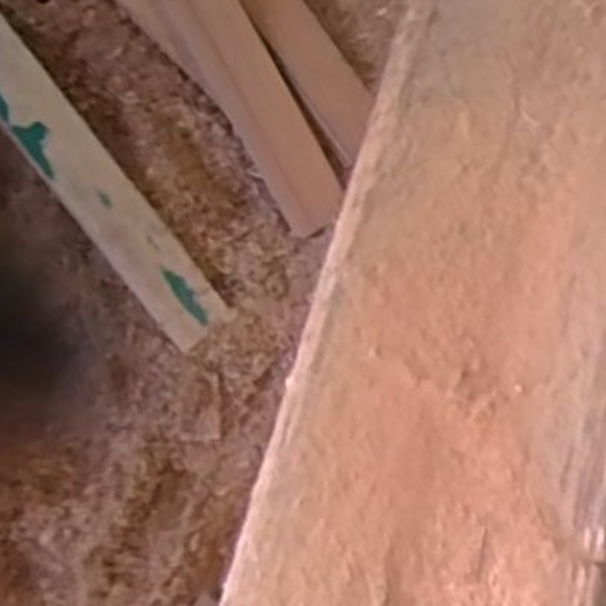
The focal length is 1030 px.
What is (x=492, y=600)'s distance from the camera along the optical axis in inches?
21.49

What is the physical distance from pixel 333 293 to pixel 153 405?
23.59 inches

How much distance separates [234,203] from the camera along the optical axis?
1240mm

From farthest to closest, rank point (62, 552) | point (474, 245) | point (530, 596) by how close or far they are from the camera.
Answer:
point (62, 552), point (474, 245), point (530, 596)

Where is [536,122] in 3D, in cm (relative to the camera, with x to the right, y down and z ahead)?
(14.6, -11.3, 63.7)

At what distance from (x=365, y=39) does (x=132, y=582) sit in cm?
68.7

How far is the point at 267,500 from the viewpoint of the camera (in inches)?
22.72

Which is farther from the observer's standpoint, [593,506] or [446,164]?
[446,164]

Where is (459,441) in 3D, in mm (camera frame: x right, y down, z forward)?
(88, 77, 572)

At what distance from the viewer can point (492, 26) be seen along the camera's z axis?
663 millimetres

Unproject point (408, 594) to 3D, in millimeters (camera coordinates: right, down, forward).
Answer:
(57, 157, 554)

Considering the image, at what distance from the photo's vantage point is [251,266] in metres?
1.211

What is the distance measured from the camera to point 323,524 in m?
0.567

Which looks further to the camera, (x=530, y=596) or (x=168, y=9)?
(x=168, y=9)

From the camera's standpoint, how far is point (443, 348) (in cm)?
59.2

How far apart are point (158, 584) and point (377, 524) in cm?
65.0

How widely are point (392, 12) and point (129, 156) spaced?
36.7 cm

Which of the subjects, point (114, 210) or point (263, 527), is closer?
point (263, 527)

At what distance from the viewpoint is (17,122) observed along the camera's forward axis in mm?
1149

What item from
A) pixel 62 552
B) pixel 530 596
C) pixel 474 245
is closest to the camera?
pixel 530 596

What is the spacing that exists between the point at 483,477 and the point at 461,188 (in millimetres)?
177

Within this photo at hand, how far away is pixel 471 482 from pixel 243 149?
2.435ft

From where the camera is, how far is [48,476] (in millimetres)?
1148
